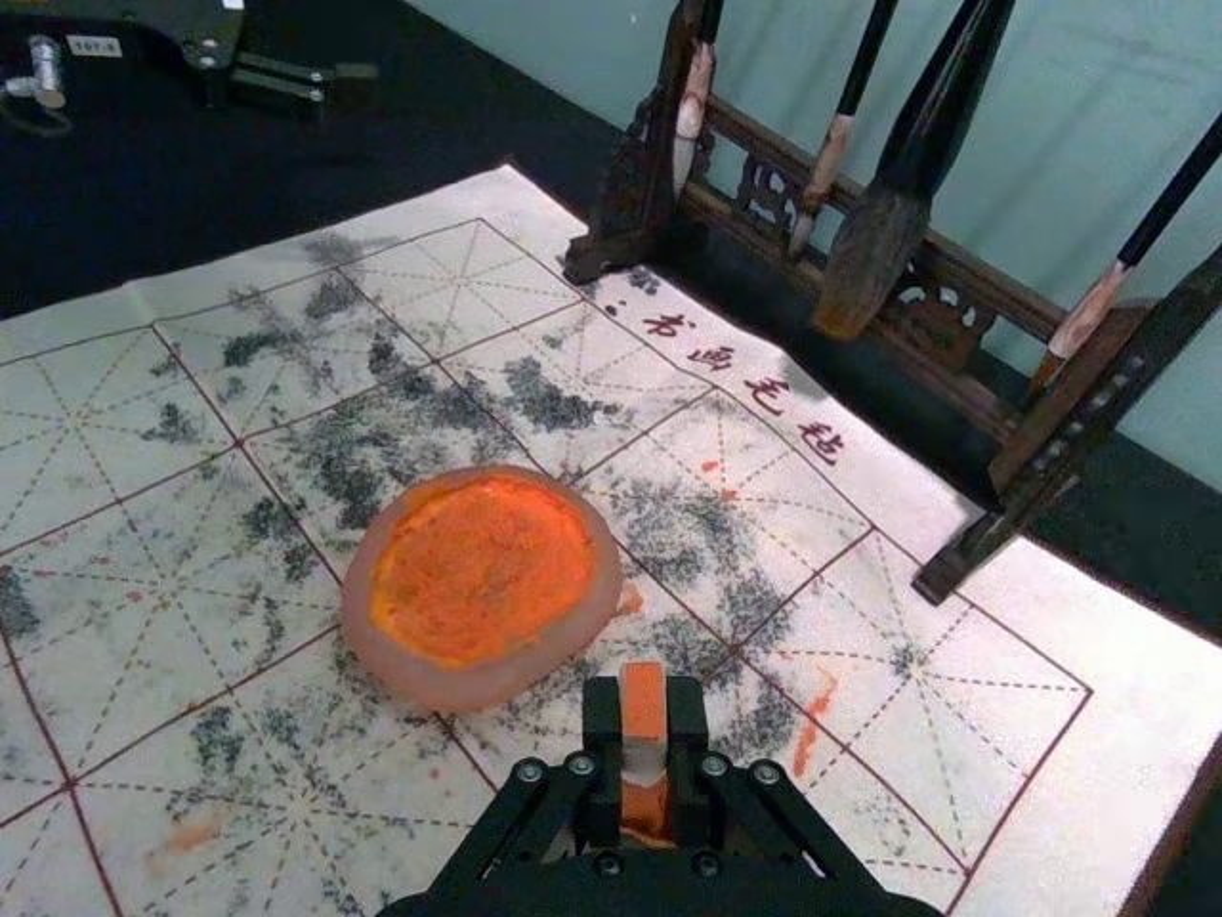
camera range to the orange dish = 27.9 cm
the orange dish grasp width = 10.0 cm
